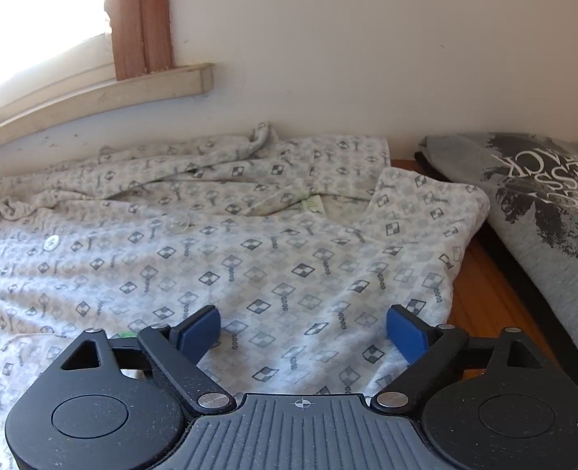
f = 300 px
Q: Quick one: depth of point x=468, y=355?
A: 7.3 centimeters
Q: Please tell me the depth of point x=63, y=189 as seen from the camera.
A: 25.5 centimeters
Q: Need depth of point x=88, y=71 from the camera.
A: 31.8 centimeters
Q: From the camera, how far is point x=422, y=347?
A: 8.8 centimeters
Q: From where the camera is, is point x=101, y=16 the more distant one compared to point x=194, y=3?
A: yes
